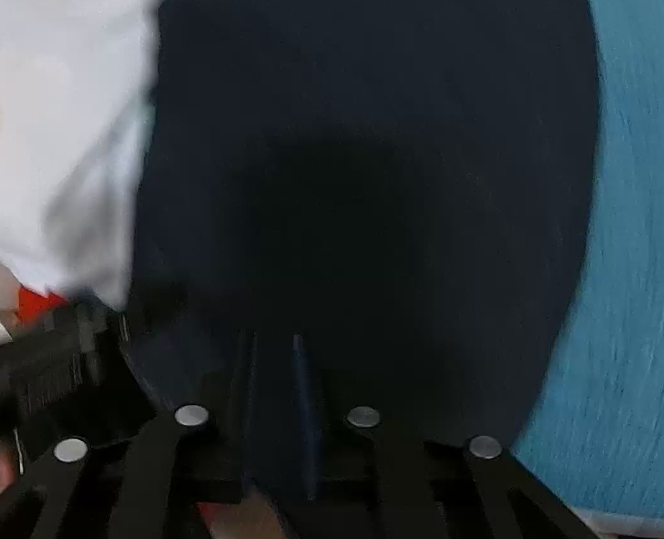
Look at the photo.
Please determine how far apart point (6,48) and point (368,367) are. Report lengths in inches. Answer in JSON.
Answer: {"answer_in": 18.2}
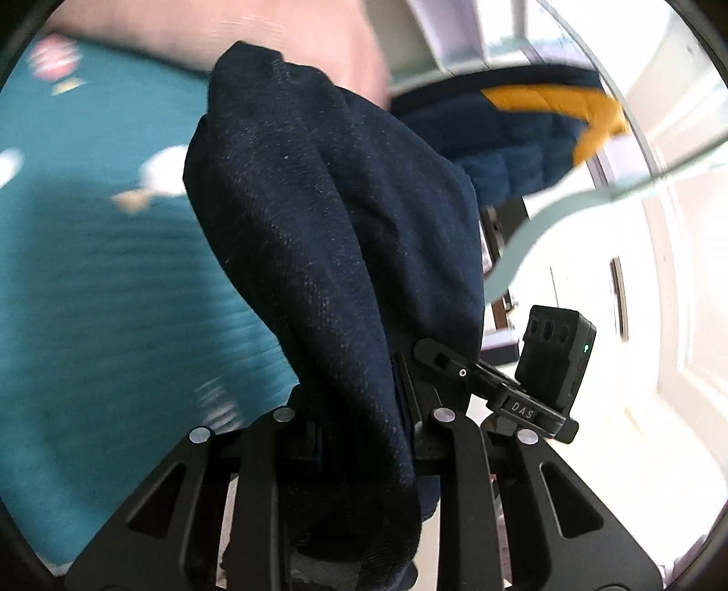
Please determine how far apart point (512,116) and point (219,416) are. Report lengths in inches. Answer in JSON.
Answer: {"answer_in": 29.0}
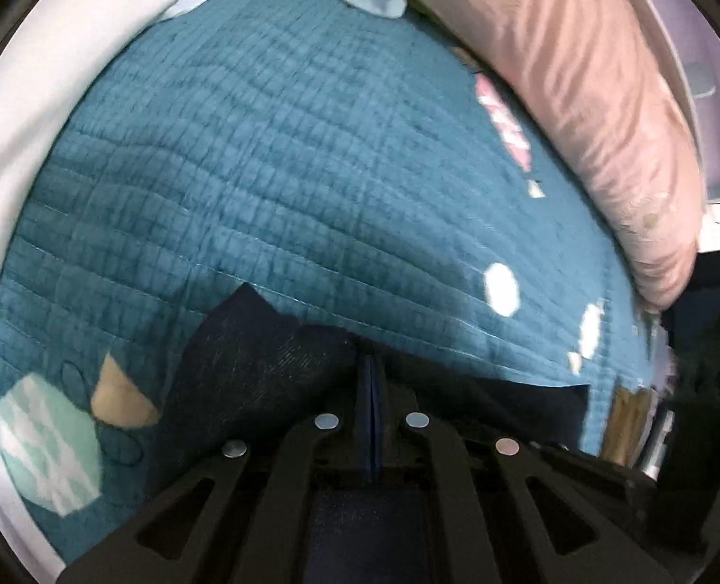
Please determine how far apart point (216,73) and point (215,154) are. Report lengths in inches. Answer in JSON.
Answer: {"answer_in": 2.3}
